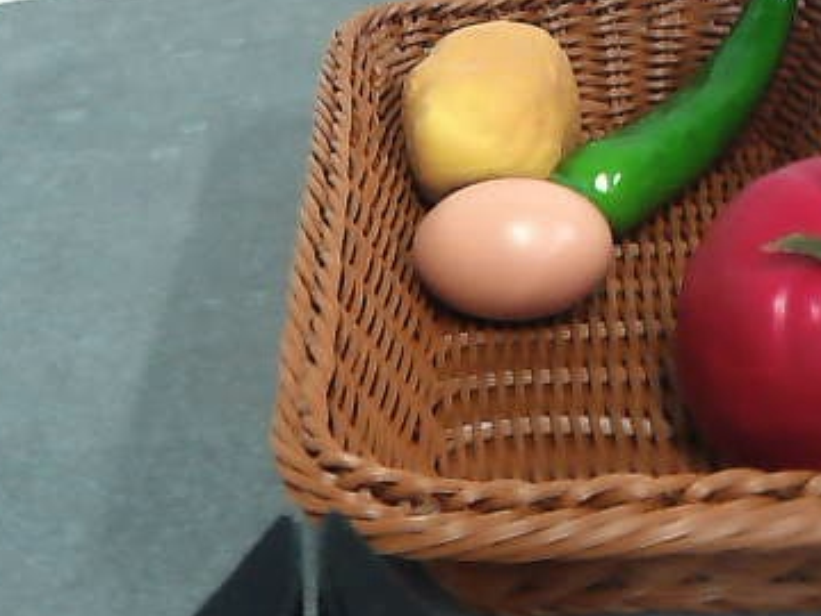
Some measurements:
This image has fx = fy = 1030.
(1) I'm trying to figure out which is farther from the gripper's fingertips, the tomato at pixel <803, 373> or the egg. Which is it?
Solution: The egg.
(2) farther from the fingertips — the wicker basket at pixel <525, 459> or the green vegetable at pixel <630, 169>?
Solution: The green vegetable.
